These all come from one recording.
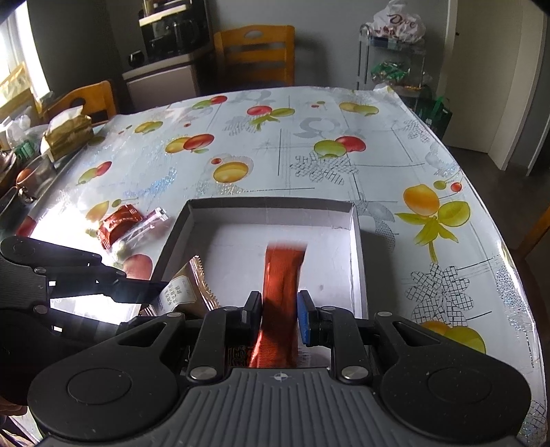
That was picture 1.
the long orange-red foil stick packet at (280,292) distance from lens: 150 mm
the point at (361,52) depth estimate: 1085 mm
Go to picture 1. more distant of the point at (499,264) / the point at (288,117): the point at (288,117)
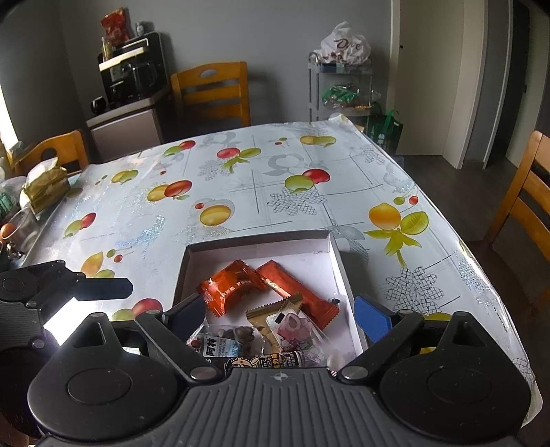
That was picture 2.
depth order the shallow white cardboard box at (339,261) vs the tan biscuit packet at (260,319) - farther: the shallow white cardboard box
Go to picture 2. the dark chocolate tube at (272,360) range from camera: 220 mm
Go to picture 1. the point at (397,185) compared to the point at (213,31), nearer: the point at (397,185)
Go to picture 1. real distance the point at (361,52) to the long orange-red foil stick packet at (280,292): 1459 mm
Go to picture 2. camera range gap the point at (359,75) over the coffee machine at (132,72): 202 mm
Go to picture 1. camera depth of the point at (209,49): 1077 mm
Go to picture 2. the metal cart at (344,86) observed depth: 1275 mm
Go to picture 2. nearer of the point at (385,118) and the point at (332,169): the point at (332,169)
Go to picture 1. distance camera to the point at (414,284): 239 mm
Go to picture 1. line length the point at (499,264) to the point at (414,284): 113 mm
